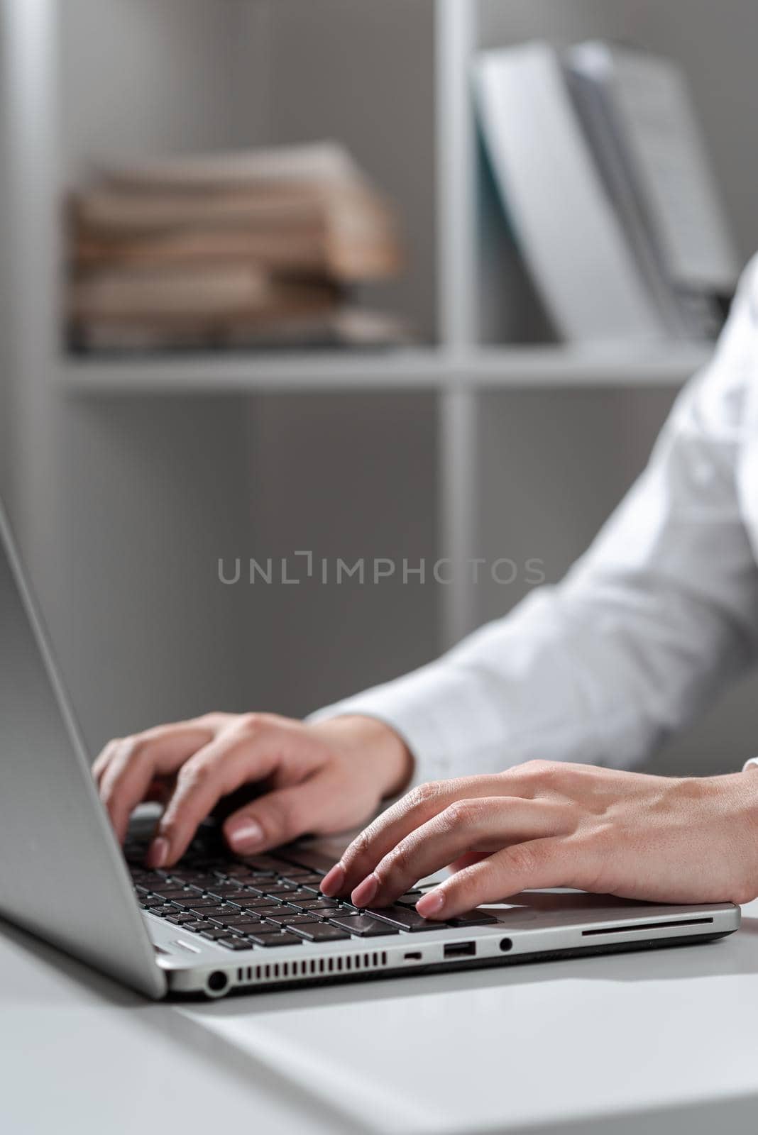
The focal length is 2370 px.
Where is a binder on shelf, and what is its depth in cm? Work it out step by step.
Pixel: (606, 190)
Opposite edges: (534, 42), (681, 340)
Span in the image = sqrt((681 - 534)^2 + (340 - 42)^2) = 332 px
Real span: about 24.9 cm
Depth = focal length * real span / span in the image = 2370 * 24.9 / 332 = 177.8 cm
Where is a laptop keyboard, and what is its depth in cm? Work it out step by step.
Pixel: (268, 905)
Opposite edges: (135, 884), (492, 922)
Span in the image = sqrt((492 - 135)^2 + (922 - 884)^2) = 359 px
Real span: about 15.7 cm
Depth = focal length * real span / span in the image = 2370 * 15.7 / 359 = 103.6 cm
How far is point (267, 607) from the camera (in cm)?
218.3
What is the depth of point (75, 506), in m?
2.01
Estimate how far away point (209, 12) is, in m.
2.13
